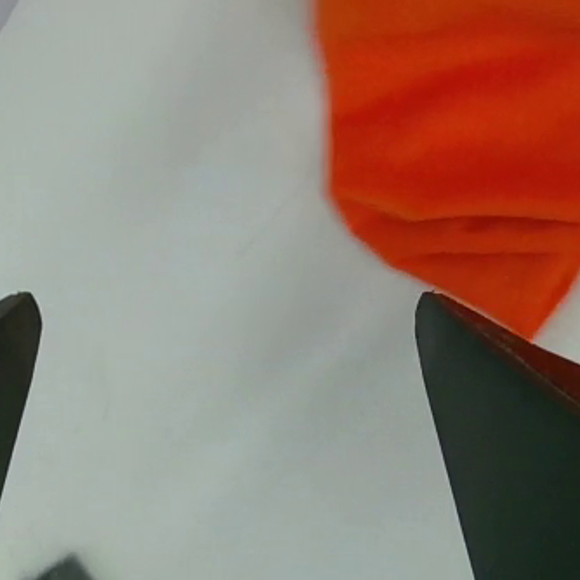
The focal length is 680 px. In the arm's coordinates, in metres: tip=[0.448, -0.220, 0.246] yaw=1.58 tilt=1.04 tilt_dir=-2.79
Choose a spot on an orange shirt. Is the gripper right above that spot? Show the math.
Orange shirt: at (540, 65)
Where the gripper would land: (454, 288)
Offset right in the image ≈ 0.046 m
Offset up in the image ≈ 0.105 m
Image right, in the arm's axes = (cos(yaw), sin(yaw)) = (cos(1.58), sin(1.58)) = (-0.009, 1.000)
Image up, in the arm's axes = (-sin(yaw), cos(yaw)) = (-1.000, -0.009)
Move = offset right × image right + offset up × image up = 0.046 × (-0.009, 1.000) + 0.105 × (-1.000, -0.009) = (-0.105, 0.045) m
Goal = tip + move = (0.448, -0.220) + (-0.105, 0.045) = (0.343, -0.175) m
Distance to move = √((-0.105)² + 0.045²) = 0.114 m
Lined up (within 0.02 m)? 0.114 ≥ 0.02, so no
